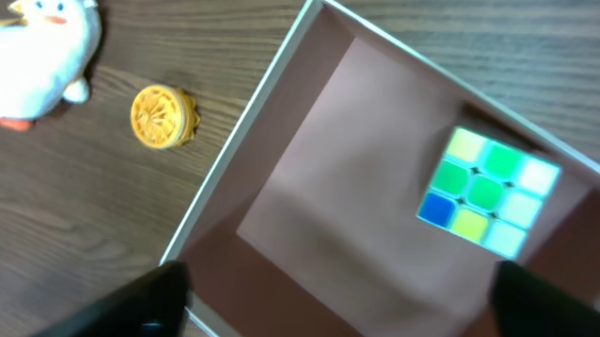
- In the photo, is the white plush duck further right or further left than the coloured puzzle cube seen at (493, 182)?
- Left.
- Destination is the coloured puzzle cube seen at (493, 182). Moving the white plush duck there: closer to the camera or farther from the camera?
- Closer.
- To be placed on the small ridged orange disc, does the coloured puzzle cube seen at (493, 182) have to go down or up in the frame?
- Up.
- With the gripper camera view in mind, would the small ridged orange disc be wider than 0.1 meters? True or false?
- False.
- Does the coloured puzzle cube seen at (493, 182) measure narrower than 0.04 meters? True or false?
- False.
